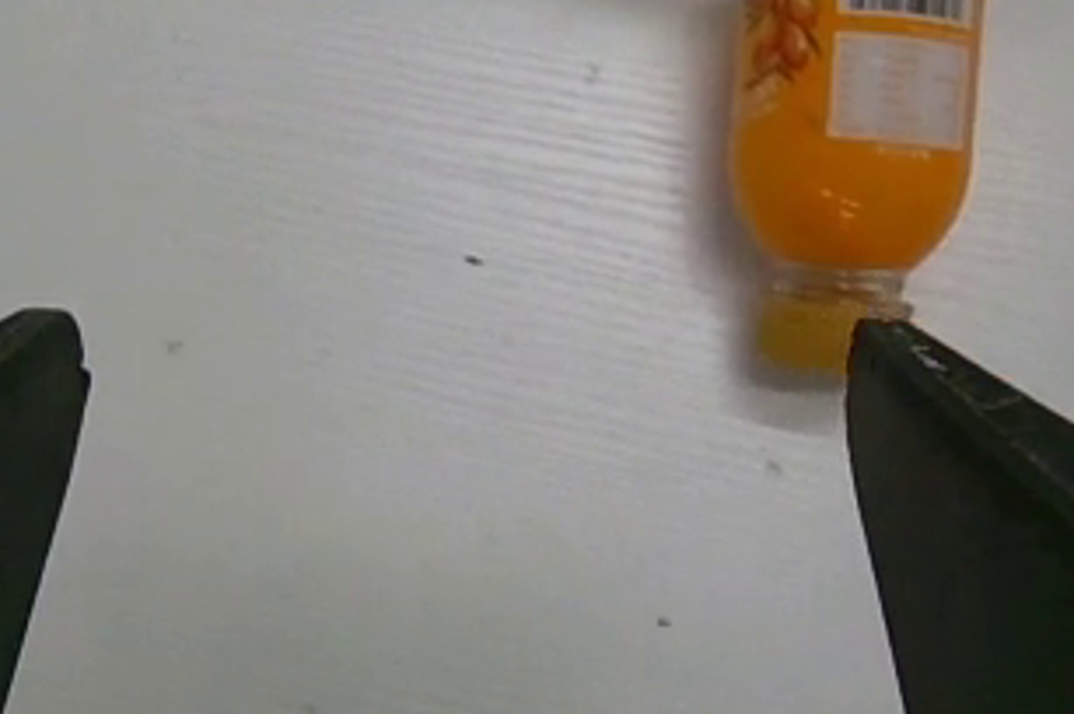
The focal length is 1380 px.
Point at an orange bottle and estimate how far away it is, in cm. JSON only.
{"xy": [862, 5], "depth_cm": 33.6}
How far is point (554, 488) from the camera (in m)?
0.374
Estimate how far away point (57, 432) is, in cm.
14.4
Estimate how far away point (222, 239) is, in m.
0.387
